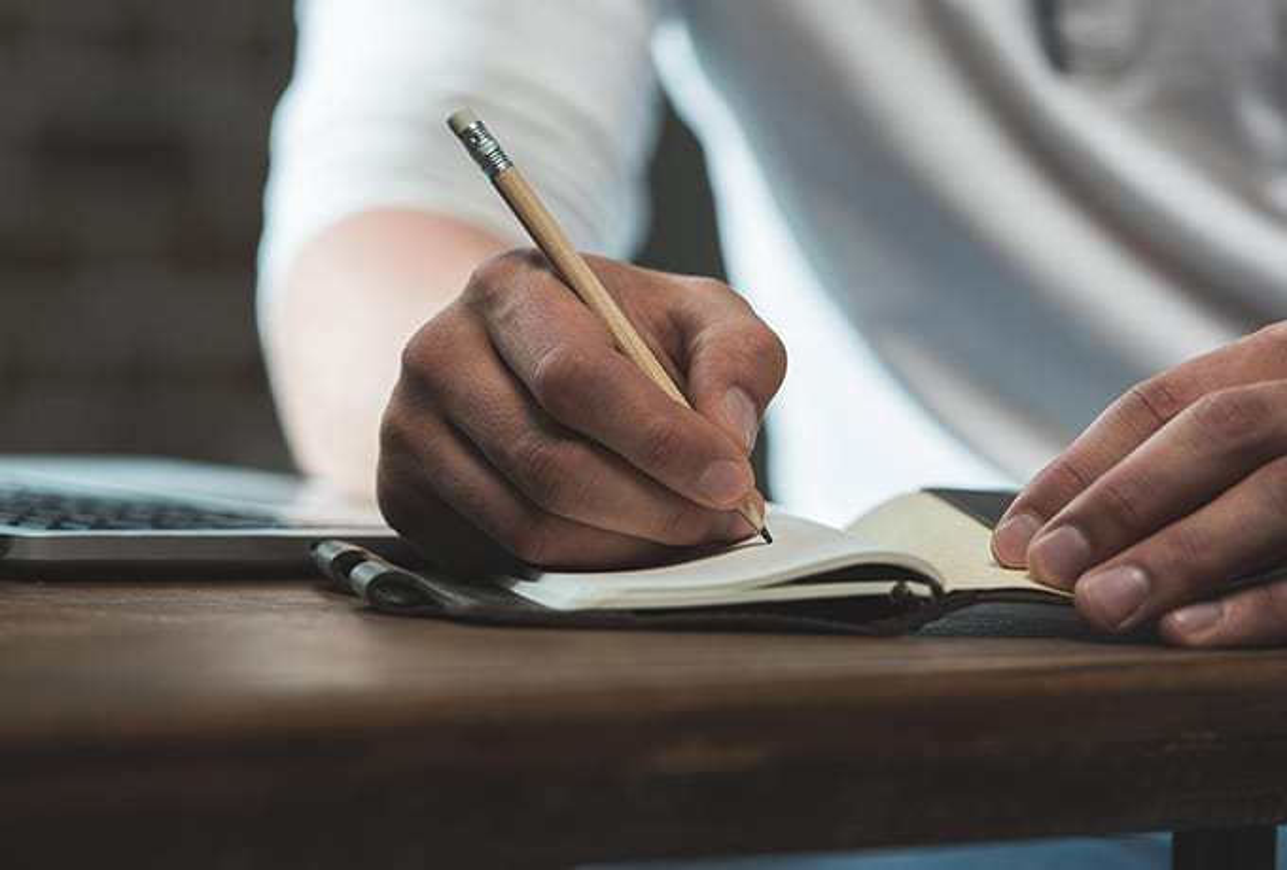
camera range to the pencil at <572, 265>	24.7 inches
